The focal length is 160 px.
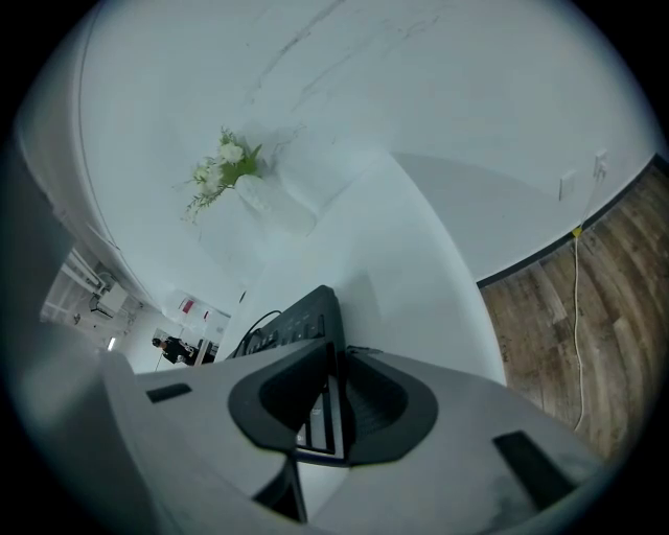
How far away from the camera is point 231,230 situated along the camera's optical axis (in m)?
0.517

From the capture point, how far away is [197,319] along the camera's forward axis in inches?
49.87

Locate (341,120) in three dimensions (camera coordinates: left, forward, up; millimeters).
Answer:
(-14, 252, 293)

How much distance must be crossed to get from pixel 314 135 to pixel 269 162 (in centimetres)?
13.0

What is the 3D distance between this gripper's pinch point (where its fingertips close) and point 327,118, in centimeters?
38.0

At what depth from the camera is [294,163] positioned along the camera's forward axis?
0.331 metres

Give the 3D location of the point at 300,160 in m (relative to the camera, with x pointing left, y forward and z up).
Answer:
(0.079, 0.325, 0.246)

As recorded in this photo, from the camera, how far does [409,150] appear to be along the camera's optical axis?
0.906ft

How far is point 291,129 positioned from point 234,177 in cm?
15.9

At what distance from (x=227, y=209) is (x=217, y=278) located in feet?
1.909

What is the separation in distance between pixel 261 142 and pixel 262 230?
0.279 metres

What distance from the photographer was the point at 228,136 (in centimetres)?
25.9

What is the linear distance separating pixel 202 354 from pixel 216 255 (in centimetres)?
276.7

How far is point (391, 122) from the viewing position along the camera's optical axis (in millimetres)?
241

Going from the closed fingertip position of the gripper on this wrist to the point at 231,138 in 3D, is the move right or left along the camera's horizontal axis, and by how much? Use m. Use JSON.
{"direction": "left", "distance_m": 0.226}

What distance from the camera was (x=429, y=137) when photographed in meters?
0.245

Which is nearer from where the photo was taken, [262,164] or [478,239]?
[262,164]

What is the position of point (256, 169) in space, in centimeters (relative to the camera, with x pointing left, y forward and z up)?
(16.7, 28.8, 20.5)

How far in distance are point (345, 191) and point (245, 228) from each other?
1.238ft

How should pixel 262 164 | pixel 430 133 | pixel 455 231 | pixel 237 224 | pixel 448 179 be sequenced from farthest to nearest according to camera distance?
pixel 237 224 → pixel 455 231 → pixel 262 164 → pixel 448 179 → pixel 430 133

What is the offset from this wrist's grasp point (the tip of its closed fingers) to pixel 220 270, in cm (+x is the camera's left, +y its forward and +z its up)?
(61.2, 64.0, 2.8)

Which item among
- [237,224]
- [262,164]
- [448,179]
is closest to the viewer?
[448,179]

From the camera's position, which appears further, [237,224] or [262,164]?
[237,224]

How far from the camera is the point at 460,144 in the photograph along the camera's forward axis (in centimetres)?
23.5

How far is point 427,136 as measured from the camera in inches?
9.62
